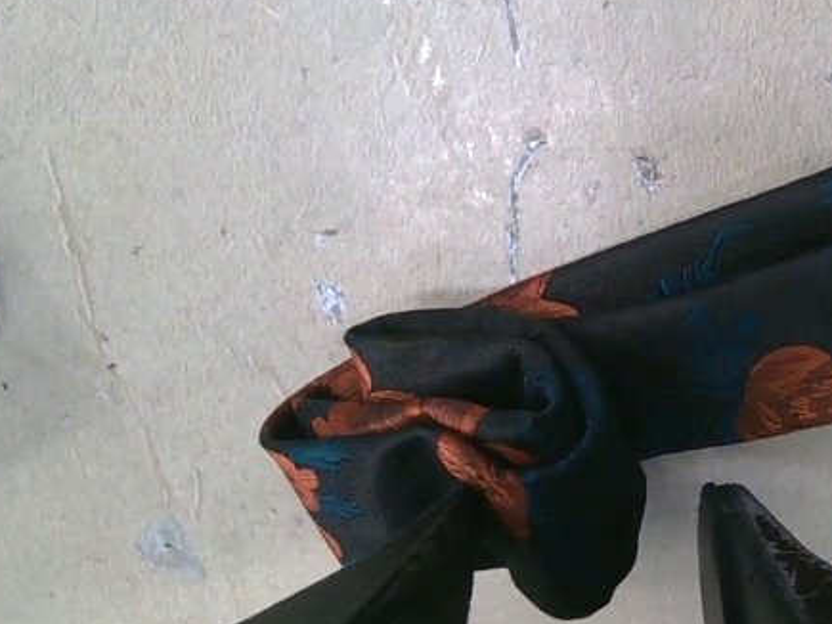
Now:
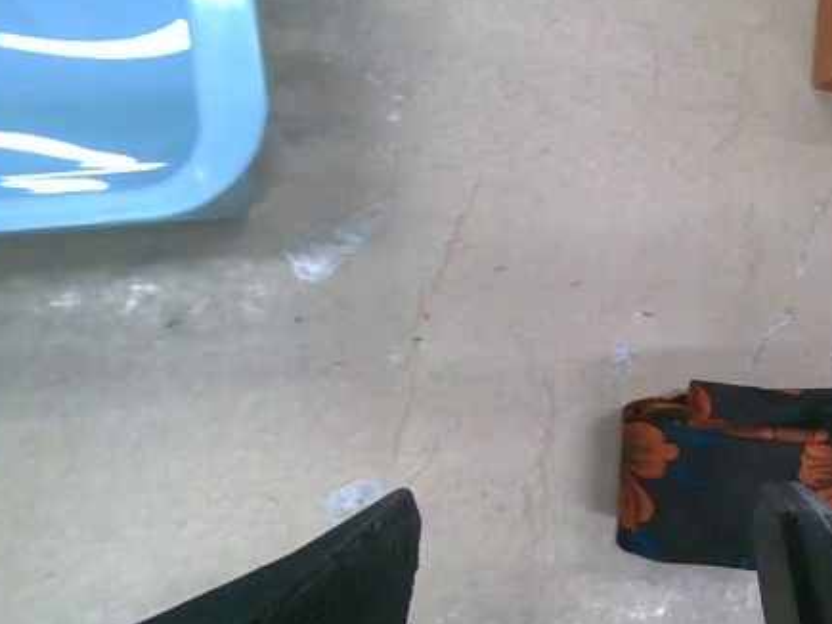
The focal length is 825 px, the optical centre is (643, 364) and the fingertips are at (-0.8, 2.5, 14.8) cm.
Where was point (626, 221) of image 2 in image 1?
[234, 113]
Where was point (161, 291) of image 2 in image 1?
out of view
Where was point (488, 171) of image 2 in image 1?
[51, 133]
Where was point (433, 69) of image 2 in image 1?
out of view
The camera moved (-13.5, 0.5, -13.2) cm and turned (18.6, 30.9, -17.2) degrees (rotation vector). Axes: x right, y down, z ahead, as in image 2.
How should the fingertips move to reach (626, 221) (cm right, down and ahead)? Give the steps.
Match in image 1: (234, 113)
Lens distortion: small
Corrected for the turn = (234, 113) rotated by (-18.6, -30.9, 17.2) degrees = (-404, 90)
Shift in x = -404 - 626 = -1030 px
Pixels from centre = -404 - 643 = -1047 px
Depth = (focal length · move right - pixels from centre · move ahead) / shift = (825 · (-13.5) - (-1047) · (-13.2)) / (-1030) = (-11137.5 - 13820.4) / (-1030) = -24957.9 / (-1030) = 24.2 cm
Right of the camera = (x - centre x) · depth / focal length = (626 - 643) · 24.2 / 825 = -0.5 cm
Down from the camera = (y - centre y) · depth / focal length = (221 - 364) · 24.2 / 825 = -4.2 cm
Offset = (right, down, depth) - fingertips = (-0.5, -4.2, 24.2) - (-0.8, 2.5, 14.8) = (0.3, -6.7, 9.4) cm
If I closed now, would that point be between the fingertips? no
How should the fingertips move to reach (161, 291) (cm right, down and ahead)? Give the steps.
Match in image 1: out of view, so can't triangulate
Estimated depth ≈ 20.7 cm
Right of the camera = (x - centre x) · depth / focal length = (161 - 643) · 20.7 / 825 = -12.1 cm
Down from the camera = (y - centre y) · depth / focal length = (291 - 364) · 20.7 / 825 = -1.8 cm
Offset = (right, down, depth) - fingertips = (-12.1, -1.8, 20.7) - (-0.8, 2.5, 14.8) = (-11.3, -4.3, 5.9) cm
If I closed now, would that point be between the fingertips? no
